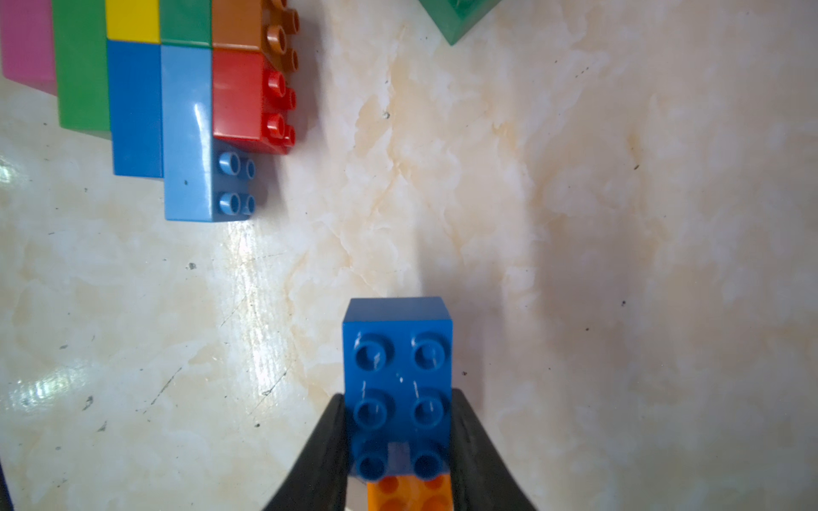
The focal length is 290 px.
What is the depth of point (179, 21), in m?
0.108
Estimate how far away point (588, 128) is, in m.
0.158
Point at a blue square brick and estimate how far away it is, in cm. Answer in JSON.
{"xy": [396, 331], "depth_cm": 8.5}
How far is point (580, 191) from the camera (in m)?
0.161
